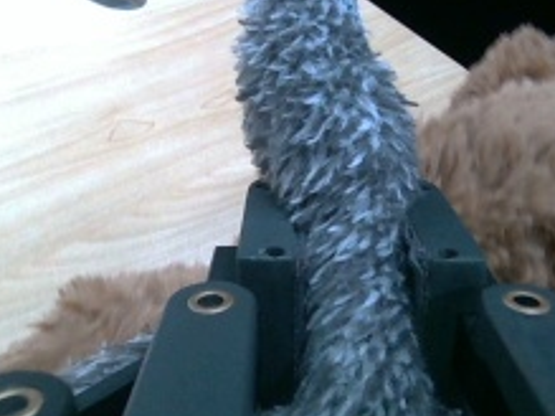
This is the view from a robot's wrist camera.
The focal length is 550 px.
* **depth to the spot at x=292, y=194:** 9.9 cm
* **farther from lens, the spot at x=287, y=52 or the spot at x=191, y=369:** The spot at x=287, y=52
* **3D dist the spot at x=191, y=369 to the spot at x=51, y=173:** 24.8 cm
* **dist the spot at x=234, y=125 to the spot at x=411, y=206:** 27.1 cm
